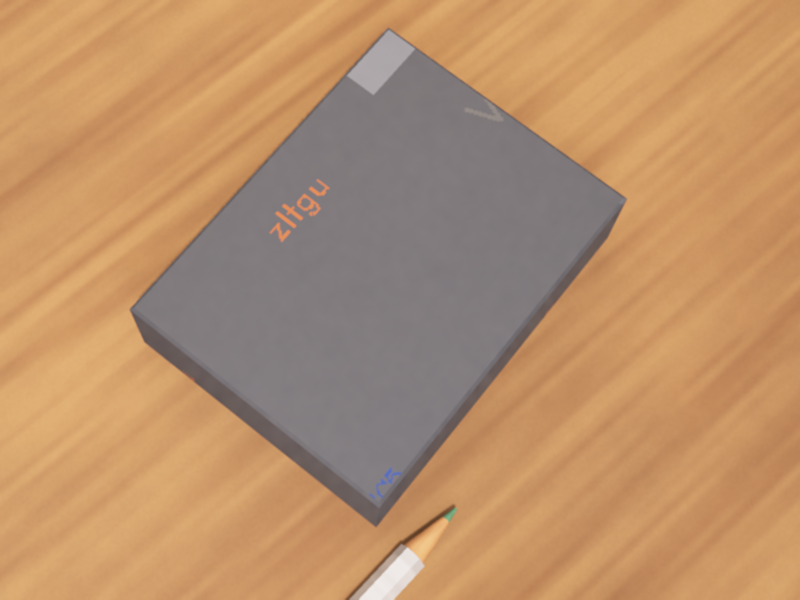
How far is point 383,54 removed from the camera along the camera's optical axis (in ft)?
1.043

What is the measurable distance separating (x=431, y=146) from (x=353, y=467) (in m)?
0.076

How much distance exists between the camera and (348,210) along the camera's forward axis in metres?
0.305

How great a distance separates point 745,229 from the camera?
13.19 inches

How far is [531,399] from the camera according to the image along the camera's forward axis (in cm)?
31.8

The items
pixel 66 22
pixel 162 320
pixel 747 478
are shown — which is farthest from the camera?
pixel 66 22

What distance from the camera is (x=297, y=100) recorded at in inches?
13.44

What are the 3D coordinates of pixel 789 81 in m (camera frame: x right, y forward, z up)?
(0.100, 0.349, 0.056)

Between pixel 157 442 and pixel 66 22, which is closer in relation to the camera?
pixel 157 442

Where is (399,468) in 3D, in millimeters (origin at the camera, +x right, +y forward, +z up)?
(0, 286, -35)

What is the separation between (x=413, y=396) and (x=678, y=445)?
6.8 cm

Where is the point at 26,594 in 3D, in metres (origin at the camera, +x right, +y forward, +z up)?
(-0.082, 0.299, -0.065)

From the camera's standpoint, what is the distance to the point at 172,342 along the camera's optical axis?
0.293m

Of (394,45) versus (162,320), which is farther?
(394,45)

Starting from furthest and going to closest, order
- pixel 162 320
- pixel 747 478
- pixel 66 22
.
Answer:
pixel 66 22 > pixel 747 478 > pixel 162 320

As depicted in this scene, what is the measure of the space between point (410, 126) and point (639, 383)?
0.081 meters

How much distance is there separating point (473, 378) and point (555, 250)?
1.39 inches

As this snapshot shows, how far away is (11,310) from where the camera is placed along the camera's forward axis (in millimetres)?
320

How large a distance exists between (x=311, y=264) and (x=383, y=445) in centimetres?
4.4

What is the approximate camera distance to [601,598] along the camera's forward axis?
30.4 cm

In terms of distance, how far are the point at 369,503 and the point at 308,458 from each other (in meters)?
0.017

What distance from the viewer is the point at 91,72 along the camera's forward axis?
342 millimetres
